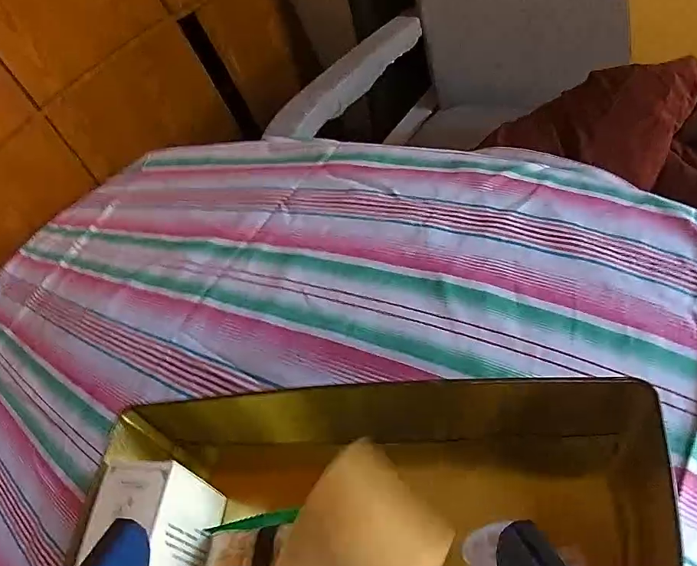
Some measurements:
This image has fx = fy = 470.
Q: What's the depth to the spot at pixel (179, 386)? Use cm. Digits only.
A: 31.1
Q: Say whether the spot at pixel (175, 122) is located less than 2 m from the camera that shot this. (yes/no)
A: yes
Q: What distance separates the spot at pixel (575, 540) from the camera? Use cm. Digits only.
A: 16.4
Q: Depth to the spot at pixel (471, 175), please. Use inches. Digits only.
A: 14.1
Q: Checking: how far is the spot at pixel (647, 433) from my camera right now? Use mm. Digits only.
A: 149
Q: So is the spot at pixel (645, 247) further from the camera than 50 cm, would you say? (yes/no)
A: no
